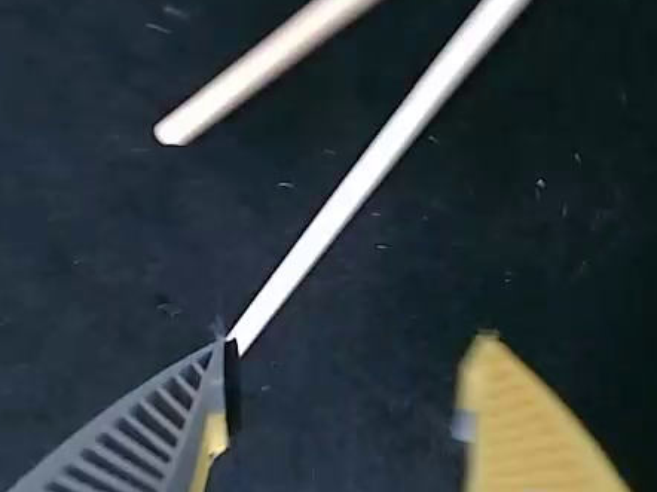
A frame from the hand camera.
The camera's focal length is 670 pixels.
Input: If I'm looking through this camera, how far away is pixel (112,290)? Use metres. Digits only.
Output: 0.164
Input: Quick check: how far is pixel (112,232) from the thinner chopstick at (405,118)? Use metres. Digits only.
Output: 0.074
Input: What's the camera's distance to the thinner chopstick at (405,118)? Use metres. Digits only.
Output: 0.151
